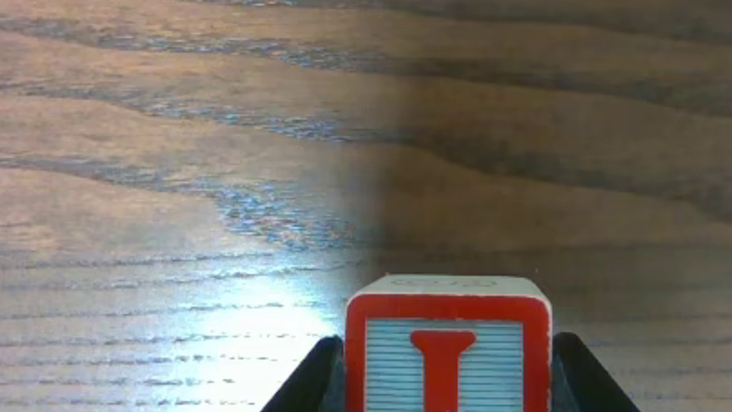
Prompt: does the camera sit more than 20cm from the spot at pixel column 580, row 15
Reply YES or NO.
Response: NO

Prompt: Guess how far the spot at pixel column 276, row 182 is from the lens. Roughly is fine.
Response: 12cm

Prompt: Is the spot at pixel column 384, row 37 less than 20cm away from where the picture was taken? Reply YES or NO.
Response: YES

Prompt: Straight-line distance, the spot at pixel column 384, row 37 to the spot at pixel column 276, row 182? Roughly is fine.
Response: 3cm

